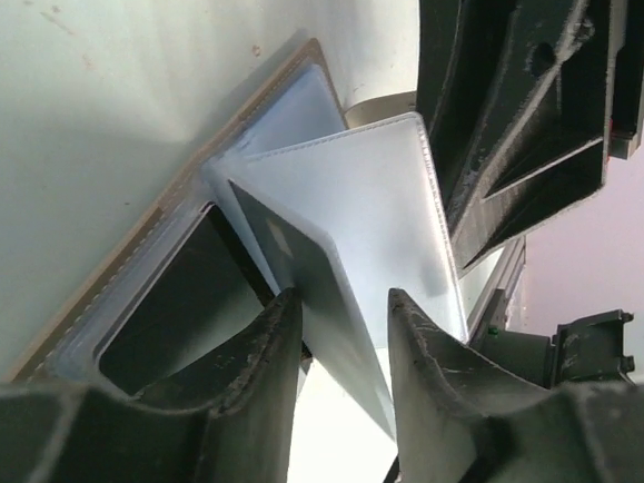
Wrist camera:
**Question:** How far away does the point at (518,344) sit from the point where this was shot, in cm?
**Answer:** Roughly 45.9 cm

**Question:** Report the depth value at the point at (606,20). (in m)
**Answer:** Roughly 0.137 m

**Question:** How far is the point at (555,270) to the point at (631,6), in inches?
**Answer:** Roughly 25.6 in

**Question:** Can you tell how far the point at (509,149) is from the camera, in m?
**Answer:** Roughly 0.156 m

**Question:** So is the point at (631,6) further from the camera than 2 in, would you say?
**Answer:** Yes

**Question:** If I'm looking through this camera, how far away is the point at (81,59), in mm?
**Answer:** Roughly 113 mm

